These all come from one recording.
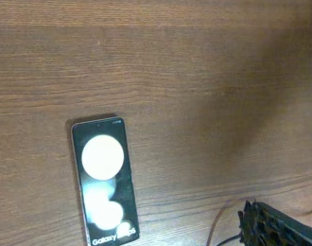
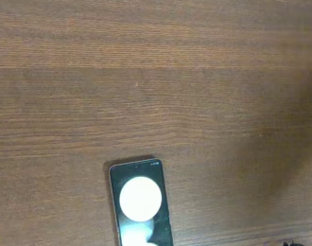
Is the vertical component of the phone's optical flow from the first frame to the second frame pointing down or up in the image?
down
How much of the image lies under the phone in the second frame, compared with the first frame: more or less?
less
